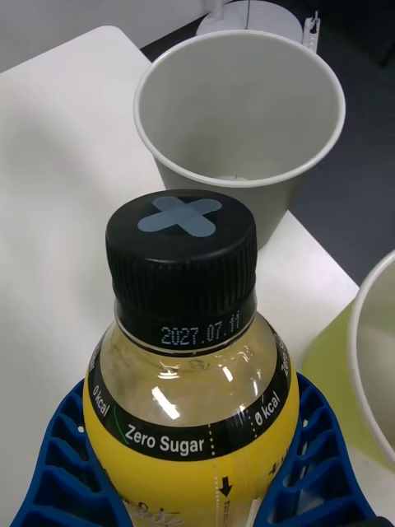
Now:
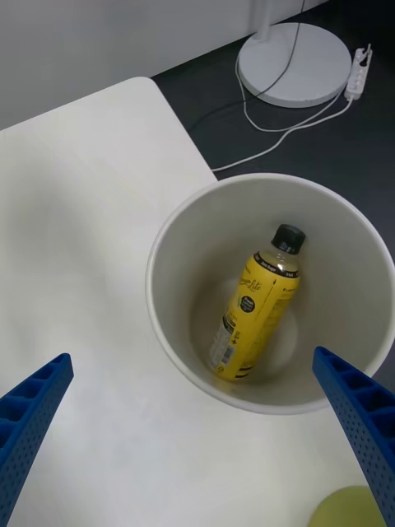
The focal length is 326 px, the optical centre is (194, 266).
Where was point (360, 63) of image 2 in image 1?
[311, 31]
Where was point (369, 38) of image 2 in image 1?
[315, 8]
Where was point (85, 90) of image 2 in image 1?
hidden
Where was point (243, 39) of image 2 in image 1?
[199, 20]
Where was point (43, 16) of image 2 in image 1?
[0, 1]
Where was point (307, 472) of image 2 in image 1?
[297, 322]
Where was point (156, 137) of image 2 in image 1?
[127, 75]
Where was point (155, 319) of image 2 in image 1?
[145, 138]
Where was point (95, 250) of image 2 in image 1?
[83, 173]
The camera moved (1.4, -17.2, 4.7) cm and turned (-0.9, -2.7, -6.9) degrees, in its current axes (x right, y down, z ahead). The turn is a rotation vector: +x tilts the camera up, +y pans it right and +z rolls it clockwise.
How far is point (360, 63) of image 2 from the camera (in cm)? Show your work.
Match in image 1: (311, 31)
Lens distortion: too large to triangulate
Depth by eye ≈ 164.2 cm
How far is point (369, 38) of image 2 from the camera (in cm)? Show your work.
Match in image 1: (315, 8)
Lens distortion: too large to triangulate
Depth by eye ≈ 171.7 cm
